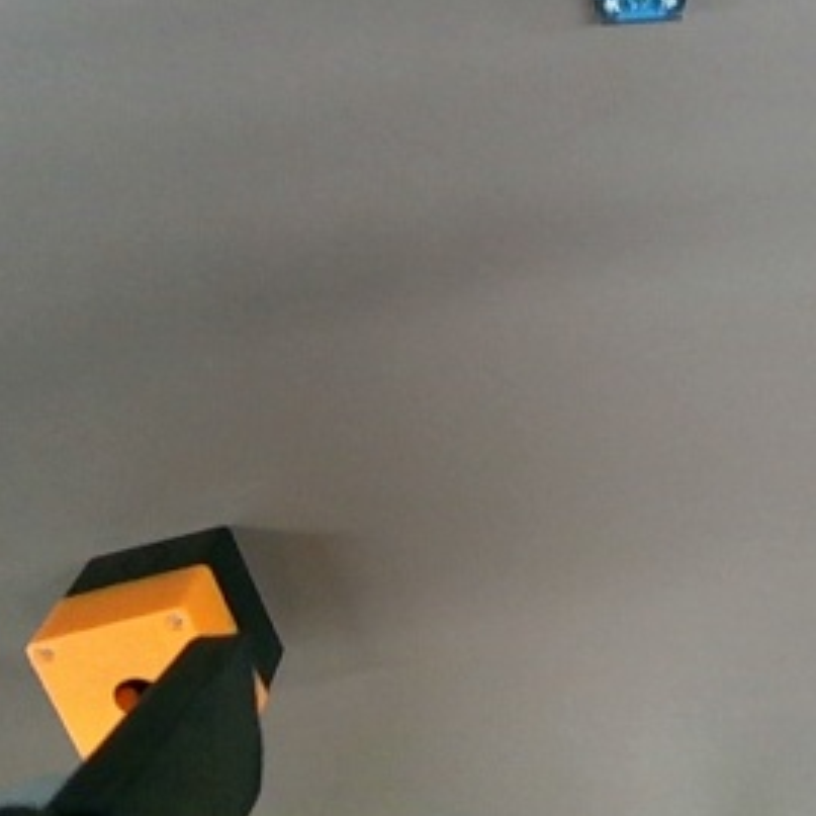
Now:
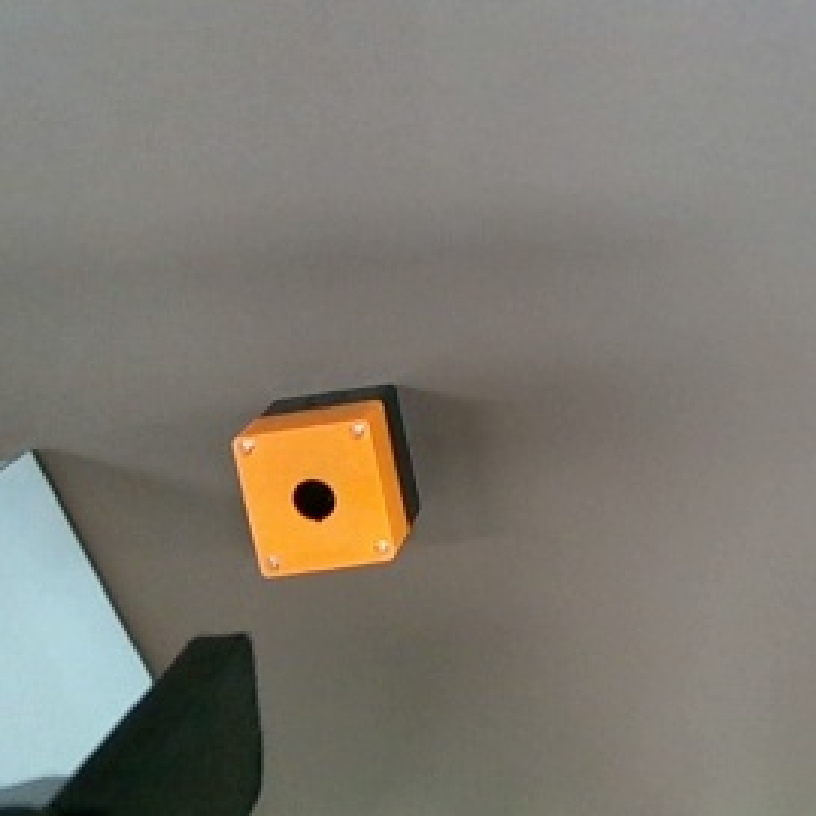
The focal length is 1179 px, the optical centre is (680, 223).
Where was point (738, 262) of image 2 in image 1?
[614, 347]
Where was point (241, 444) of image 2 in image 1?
[39, 648]
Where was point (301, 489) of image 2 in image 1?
[120, 689]
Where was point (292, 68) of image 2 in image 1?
[22, 181]
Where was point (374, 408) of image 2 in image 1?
[198, 576]
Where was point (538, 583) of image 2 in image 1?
[433, 709]
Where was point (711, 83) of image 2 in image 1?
[553, 143]
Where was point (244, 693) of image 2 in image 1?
on the gripper
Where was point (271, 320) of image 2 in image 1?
[63, 472]
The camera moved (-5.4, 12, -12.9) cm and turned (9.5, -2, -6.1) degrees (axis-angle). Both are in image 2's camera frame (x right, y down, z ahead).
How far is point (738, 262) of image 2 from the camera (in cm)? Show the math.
In image 1: (614, 347)
Lens distortion: small
Corrected for the turn = (614, 347) rotated by (-9.5, 2, 6.1) degrees = (630, 543)
Shift in y = 543 - 262 = 281 px
Pixels from centre = 543 - 223 = 320 px
Depth = (focal length * move down - pixels from centre * move ahead) / shift = (1179 * 12 - 320 * (-12.9)) / 281 = (14148 - (-4128)) / 281 = 18276 / 281 = 65.0 cm
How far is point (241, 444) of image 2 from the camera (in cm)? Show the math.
In image 1: (39, 648)
Lens distortion: too large to triangulate
Depth ≈ 59.9 cm
